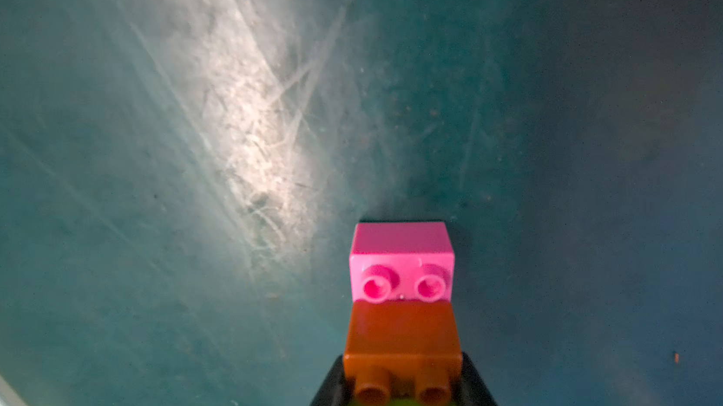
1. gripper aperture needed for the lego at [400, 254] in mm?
roughly 32 millimetres
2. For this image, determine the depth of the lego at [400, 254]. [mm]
roughly 87 millimetres
